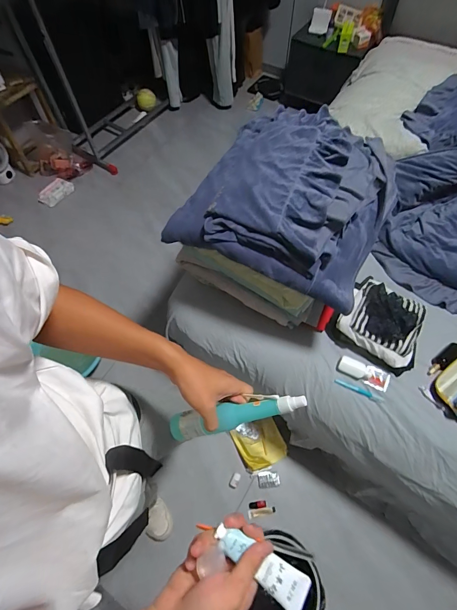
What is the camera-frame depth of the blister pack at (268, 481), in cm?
122.7
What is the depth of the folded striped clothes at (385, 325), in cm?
95.0
